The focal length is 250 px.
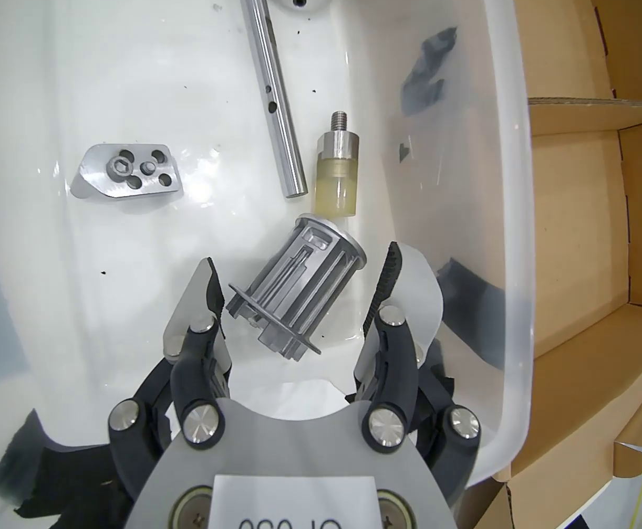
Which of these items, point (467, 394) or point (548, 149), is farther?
point (548, 149)

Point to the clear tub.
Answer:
(514,246)

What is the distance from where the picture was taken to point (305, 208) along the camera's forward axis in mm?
152

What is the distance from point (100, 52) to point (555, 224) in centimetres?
36.0

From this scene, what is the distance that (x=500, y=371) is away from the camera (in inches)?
3.72

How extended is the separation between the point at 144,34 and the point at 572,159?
14.05 inches

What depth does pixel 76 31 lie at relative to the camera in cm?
10.6

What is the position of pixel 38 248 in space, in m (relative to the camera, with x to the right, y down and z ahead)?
(-0.143, -0.008, 0.114)

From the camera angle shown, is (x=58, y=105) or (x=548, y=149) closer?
(x=58, y=105)

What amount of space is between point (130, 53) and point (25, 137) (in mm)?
67

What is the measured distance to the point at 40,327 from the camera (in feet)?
0.39

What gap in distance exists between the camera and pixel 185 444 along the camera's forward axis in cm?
5.5

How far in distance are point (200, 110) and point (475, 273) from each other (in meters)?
0.15

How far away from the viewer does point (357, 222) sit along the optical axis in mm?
162

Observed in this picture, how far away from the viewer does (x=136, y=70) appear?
11.8 cm

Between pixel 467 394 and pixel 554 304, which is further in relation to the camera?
pixel 554 304

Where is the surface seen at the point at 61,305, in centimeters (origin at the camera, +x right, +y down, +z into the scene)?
(-13.6, 2.2, 12.0)

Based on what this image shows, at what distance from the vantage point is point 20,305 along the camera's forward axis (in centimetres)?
11.4
